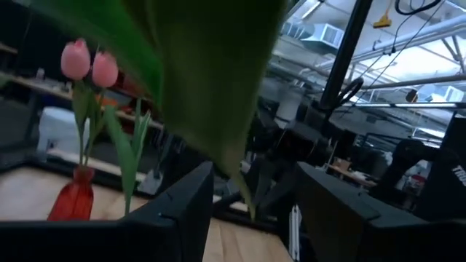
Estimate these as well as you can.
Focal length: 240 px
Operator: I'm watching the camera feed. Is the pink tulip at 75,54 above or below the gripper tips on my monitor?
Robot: above
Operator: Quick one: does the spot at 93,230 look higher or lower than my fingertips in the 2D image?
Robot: lower
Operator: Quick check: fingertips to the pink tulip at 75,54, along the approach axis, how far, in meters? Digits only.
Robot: 0.210
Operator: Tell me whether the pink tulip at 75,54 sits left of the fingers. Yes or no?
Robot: yes
